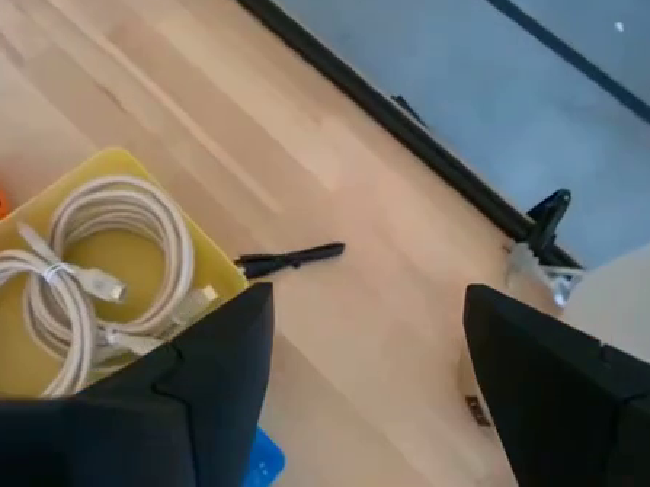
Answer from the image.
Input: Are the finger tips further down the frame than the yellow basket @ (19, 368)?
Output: no
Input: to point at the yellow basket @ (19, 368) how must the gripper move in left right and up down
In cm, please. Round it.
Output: 28 centimetres left, 21 centimetres down
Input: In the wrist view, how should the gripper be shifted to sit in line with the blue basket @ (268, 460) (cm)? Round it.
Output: 6 centimetres left, 24 centimetres down
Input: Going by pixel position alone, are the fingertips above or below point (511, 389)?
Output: above
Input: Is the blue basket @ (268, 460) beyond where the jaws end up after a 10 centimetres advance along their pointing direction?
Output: yes
